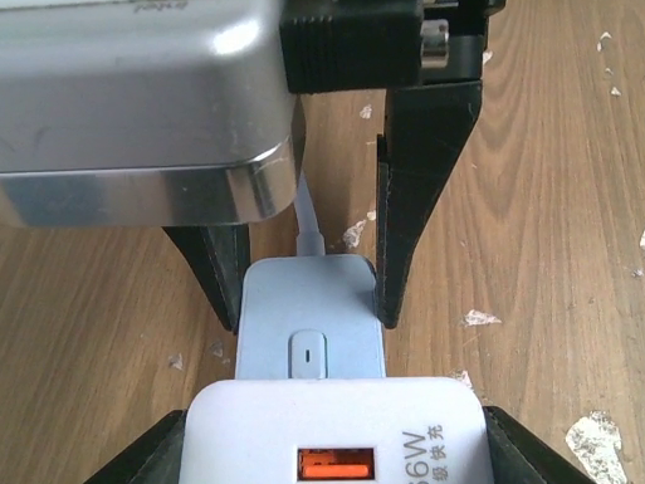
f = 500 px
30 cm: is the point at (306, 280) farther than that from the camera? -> Nope.
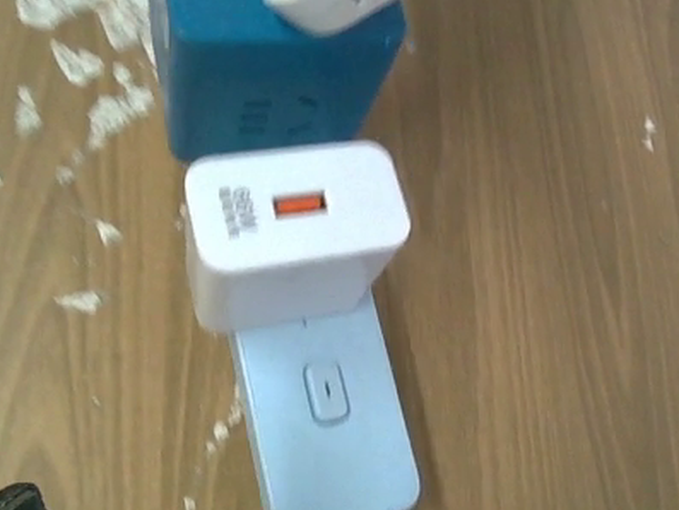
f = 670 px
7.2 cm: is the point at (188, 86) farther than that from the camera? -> Yep.
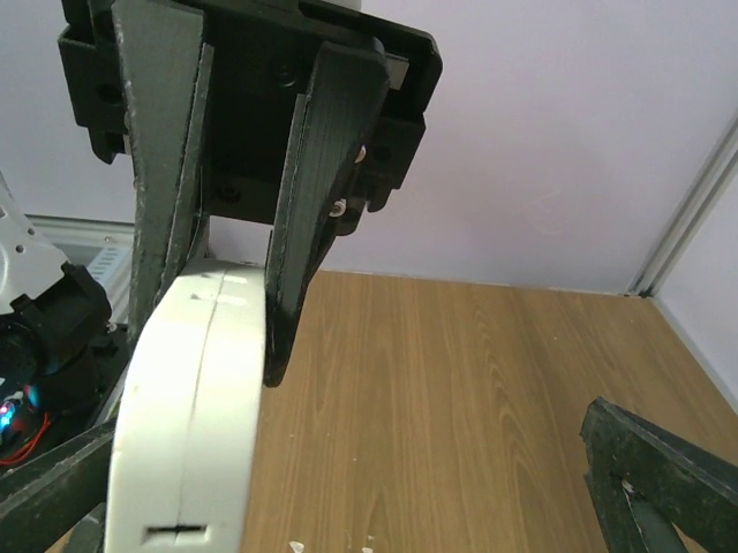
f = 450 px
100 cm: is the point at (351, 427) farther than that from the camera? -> Nope.
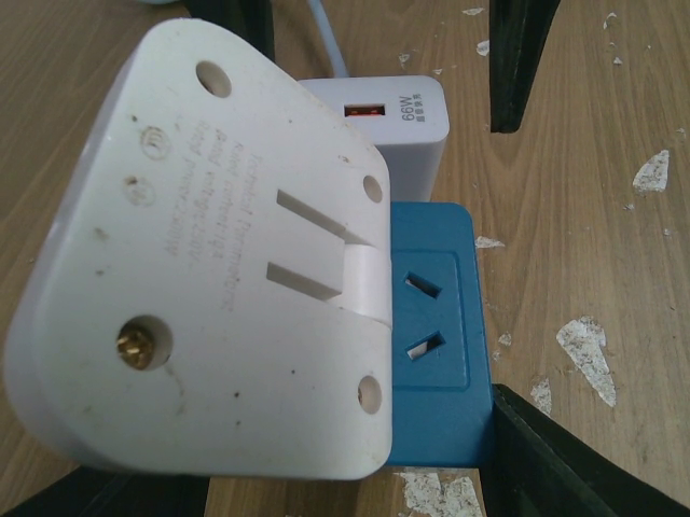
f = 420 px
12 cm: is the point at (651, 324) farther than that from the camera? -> Yep.
